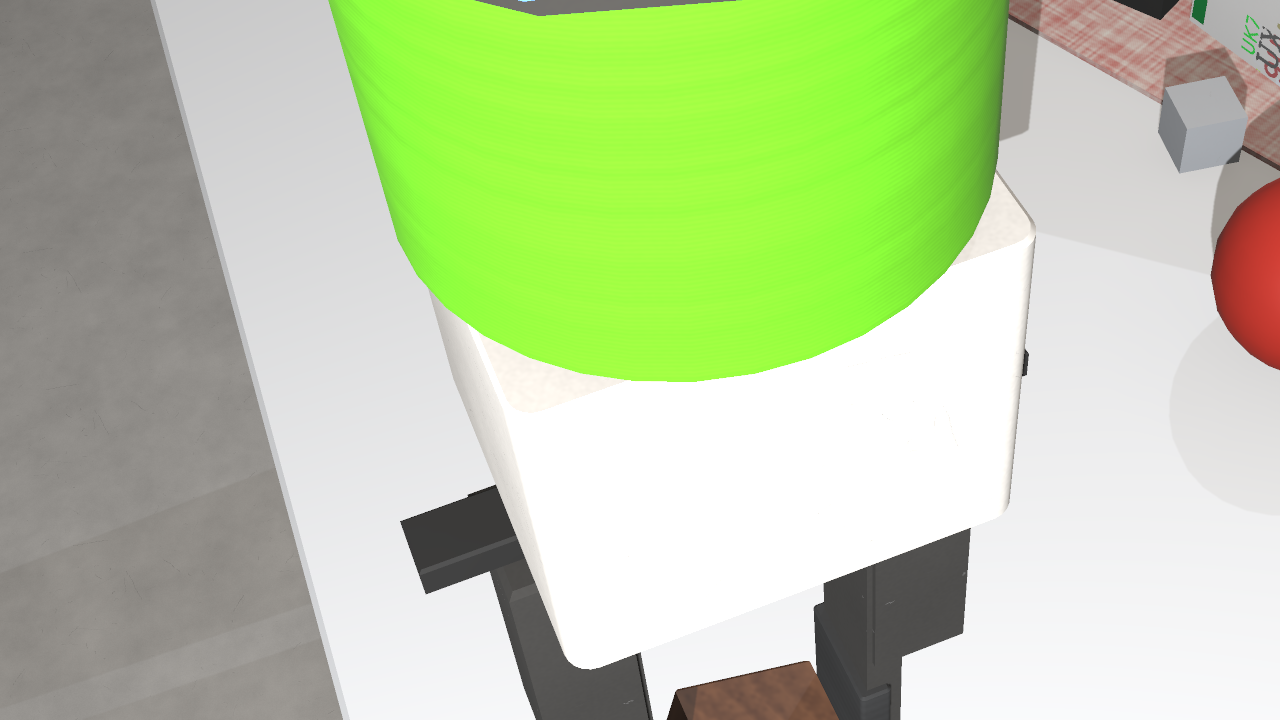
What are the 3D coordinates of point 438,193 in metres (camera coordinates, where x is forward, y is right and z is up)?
(0.194, -0.021, 0.017)

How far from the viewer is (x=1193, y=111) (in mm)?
609

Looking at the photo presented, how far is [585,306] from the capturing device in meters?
0.195

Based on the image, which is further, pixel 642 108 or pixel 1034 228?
pixel 1034 228

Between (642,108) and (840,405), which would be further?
(840,405)

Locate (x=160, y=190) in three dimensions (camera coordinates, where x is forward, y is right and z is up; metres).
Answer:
(1.708, -0.439, 0.155)

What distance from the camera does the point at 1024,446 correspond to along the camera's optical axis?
559 mm

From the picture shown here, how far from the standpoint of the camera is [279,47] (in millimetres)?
709

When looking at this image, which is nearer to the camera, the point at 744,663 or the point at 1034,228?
the point at 1034,228

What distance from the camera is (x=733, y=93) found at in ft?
0.560

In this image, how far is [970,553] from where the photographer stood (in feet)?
1.764

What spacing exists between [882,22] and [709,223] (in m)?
0.026

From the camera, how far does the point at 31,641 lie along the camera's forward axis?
1.411 m

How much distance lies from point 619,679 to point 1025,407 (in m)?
0.304

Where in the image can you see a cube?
(1202,124)

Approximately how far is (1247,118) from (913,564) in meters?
0.361

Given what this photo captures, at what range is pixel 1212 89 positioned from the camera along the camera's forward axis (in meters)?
0.614

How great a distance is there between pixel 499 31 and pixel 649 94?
0.015 m
